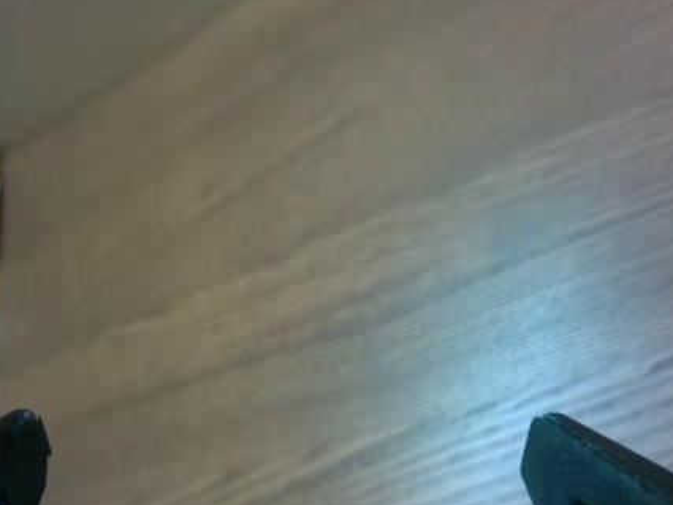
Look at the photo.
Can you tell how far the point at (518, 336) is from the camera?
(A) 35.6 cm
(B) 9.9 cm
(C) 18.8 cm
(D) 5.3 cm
A
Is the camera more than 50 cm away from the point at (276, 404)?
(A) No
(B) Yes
A
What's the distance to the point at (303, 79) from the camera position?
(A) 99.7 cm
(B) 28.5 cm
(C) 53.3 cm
C
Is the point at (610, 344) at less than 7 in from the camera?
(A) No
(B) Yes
A
